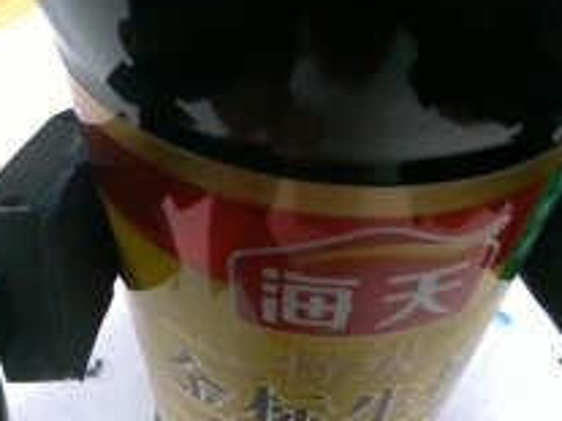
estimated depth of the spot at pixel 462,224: 6.7 centimeters
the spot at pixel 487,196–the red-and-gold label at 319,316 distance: 2.5 centimeters
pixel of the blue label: not found
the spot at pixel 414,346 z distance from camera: 8.3 centimeters
